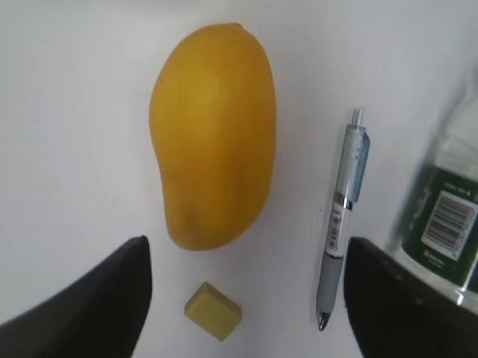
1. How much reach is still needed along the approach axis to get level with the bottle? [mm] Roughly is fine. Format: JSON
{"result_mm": 74}
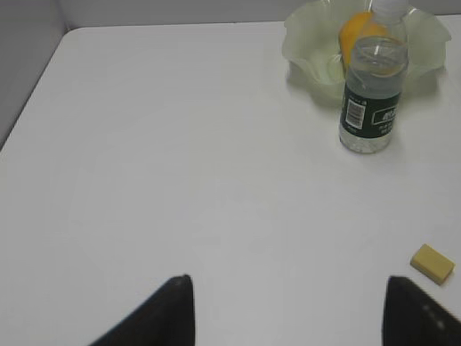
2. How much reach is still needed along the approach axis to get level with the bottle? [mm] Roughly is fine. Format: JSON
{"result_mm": 328}
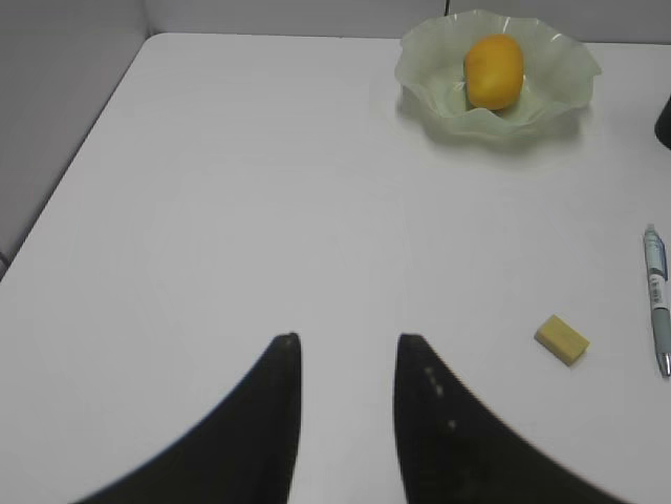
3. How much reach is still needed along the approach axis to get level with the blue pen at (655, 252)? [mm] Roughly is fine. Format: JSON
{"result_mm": 304}
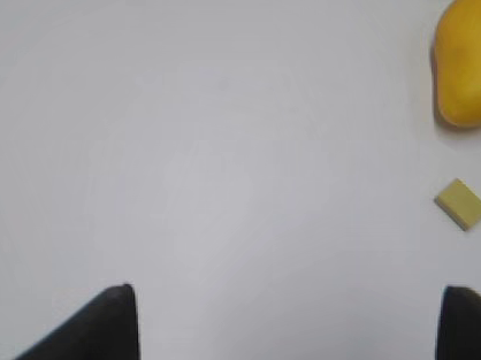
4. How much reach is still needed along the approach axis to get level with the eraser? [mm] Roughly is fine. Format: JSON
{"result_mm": 267}
